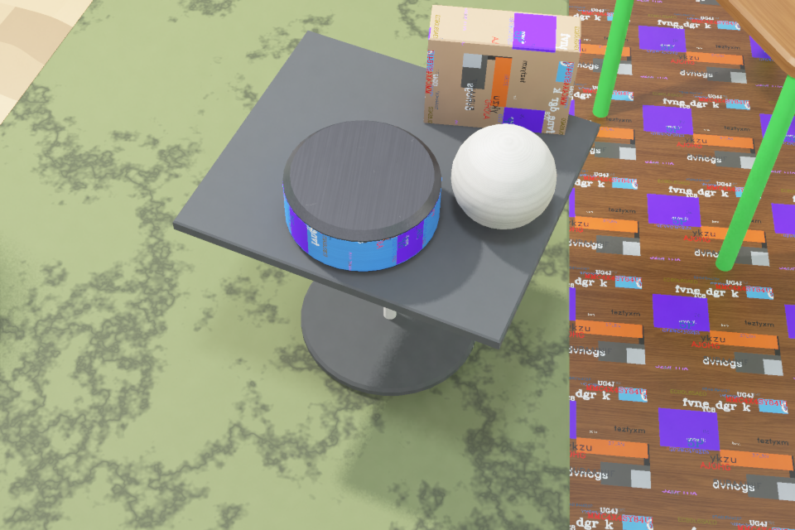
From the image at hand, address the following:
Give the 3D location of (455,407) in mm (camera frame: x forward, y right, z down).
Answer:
(784, 37, 91)

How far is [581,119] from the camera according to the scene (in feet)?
2.387

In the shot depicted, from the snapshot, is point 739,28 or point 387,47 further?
point 739,28

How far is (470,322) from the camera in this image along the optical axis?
0.639 m

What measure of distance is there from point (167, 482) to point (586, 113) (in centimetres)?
158.6

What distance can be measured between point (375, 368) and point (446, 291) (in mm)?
156

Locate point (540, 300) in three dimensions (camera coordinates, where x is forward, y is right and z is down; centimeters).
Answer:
(83.6, 9.7, 2.4)

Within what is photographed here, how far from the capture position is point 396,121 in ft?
2.373

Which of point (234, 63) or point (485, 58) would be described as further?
point (234, 63)

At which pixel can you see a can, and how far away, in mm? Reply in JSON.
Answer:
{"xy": [362, 195], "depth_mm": 643}

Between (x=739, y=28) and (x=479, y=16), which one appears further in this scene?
(x=739, y=28)

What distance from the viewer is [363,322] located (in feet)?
2.664

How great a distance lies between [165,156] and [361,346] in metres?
0.225

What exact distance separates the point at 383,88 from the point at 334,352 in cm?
17.7

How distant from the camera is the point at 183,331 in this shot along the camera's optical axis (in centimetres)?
81.4

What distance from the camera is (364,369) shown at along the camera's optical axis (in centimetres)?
79.0

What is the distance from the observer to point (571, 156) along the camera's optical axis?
2.329ft

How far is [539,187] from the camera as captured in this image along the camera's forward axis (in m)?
0.640
